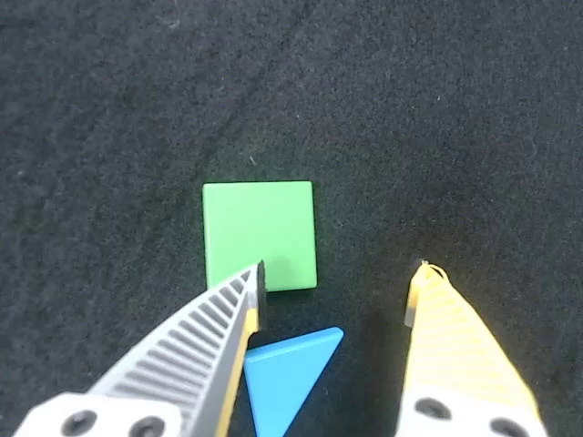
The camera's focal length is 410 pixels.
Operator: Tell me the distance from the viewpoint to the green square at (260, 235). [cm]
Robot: I'd estimate 12.8 cm.
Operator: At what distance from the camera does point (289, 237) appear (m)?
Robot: Around 0.130 m.
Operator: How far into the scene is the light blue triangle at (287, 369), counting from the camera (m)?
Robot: Depth: 0.131 m.
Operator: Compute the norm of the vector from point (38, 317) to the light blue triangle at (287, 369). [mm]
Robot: I'd say 76 mm.
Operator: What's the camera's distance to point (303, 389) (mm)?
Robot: Point (303, 389) sits about 133 mm away.
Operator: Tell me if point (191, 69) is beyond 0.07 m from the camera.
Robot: yes
